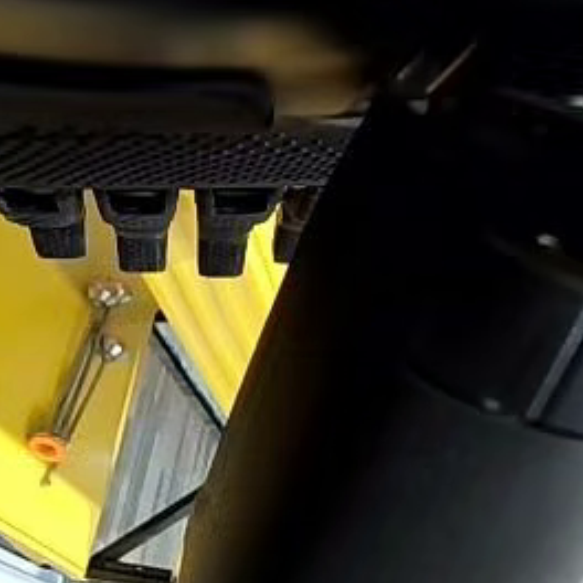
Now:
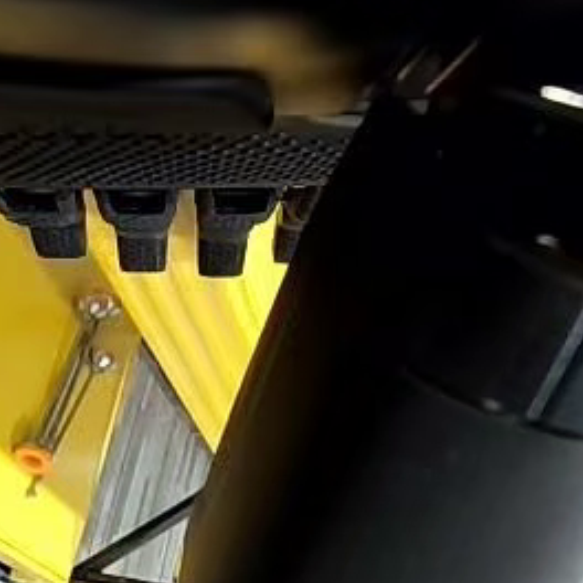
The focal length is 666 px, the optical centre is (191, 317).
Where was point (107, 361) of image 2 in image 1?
[118, 349]
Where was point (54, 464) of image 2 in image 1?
[68, 453]
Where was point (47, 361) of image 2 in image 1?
[58, 350]
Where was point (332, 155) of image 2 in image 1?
on the gripper
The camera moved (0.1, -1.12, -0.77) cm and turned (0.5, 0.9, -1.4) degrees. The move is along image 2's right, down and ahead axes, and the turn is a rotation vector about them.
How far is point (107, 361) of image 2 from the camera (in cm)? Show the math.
In image 1: (118, 349)
Lens distortion: small
Corrected for the turn = (118, 349) rotated by (-0.5, -0.9, 1.4) degrees = (107, 353)
Shift in y = 353 - 361 = -8 px, too small to triangulate
Depth ≈ 87.4 cm
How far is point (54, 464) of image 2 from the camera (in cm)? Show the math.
In image 1: (68, 453)
Lens distortion: small
Corrected for the turn = (68, 453) rotated by (-0.5, -0.9, 1.4) degrees = (54, 456)
Shift in y = 456 - 464 = -8 px, too small to triangulate
Depth ≈ 81.7 cm
